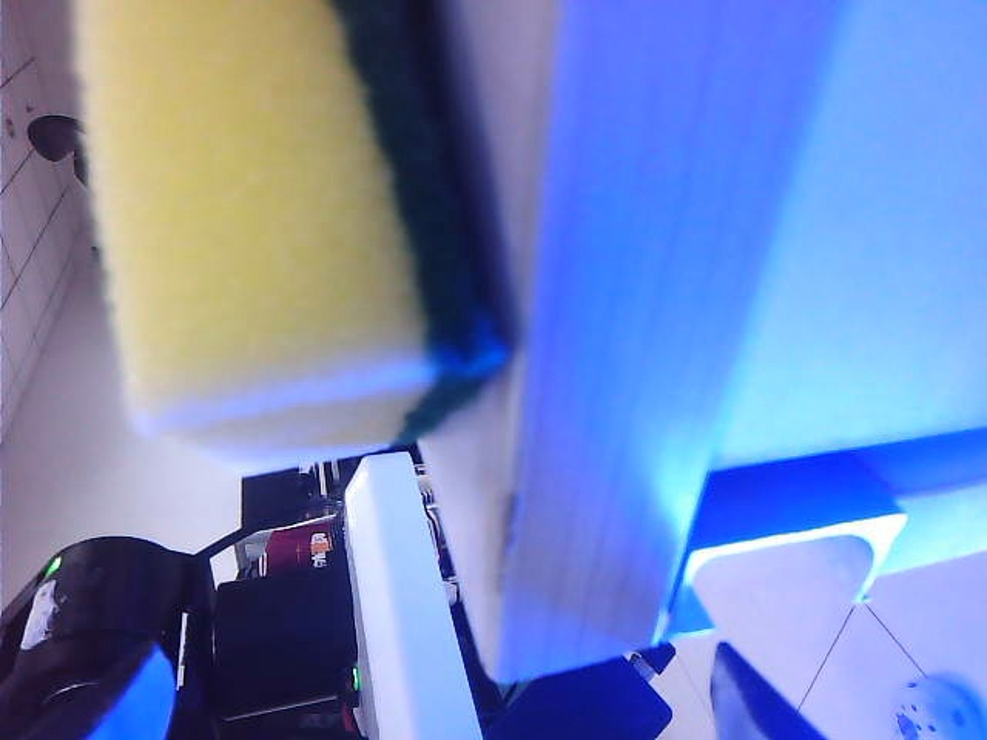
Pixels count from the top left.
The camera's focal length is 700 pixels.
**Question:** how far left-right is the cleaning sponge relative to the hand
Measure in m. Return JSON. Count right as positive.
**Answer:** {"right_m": -0.012}

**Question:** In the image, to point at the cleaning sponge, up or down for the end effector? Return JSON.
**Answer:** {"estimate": "up"}

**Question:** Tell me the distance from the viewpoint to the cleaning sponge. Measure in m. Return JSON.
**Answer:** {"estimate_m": 0.061}

